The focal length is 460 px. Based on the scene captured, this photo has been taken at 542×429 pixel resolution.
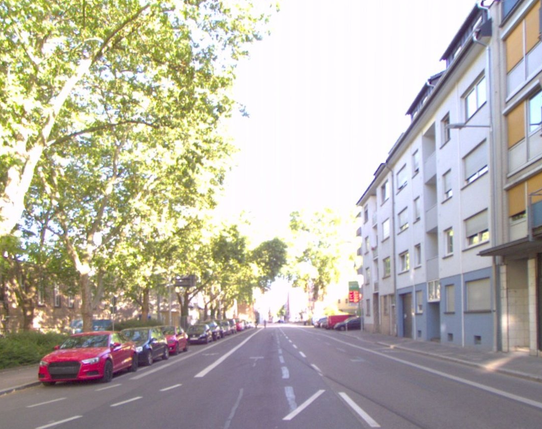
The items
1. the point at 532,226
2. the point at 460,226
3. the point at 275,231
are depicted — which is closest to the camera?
the point at 532,226

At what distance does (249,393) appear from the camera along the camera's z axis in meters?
9.91

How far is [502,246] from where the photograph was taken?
1737 centimetres

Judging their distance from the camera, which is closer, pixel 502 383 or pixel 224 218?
pixel 502 383

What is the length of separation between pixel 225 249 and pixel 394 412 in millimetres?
30575

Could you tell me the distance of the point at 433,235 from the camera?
1044 inches

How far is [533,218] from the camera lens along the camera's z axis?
13.0 metres

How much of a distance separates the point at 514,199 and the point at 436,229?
8.16 metres

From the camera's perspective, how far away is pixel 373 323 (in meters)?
39.4

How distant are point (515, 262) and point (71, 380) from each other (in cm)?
1542

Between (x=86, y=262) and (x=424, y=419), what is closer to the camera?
(x=424, y=419)

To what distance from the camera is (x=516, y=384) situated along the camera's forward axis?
1069 cm

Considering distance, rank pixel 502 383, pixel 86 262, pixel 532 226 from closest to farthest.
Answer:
pixel 502 383 < pixel 532 226 < pixel 86 262

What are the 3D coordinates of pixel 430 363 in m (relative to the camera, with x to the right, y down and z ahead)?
(5.86, 5.39, 16.00)

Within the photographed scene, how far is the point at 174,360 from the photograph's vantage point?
62.1ft

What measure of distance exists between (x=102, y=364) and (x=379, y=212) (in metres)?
30.0

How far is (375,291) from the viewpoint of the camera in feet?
130

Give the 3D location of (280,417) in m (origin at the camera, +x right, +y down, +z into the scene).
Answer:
(0.17, 3.40, 7.19)

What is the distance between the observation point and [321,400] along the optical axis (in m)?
8.68

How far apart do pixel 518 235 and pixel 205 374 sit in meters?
12.0

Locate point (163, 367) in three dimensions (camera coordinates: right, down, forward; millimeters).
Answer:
(-4015, 5665, 16240)

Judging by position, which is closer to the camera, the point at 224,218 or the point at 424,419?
the point at 424,419

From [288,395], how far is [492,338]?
11.8 meters
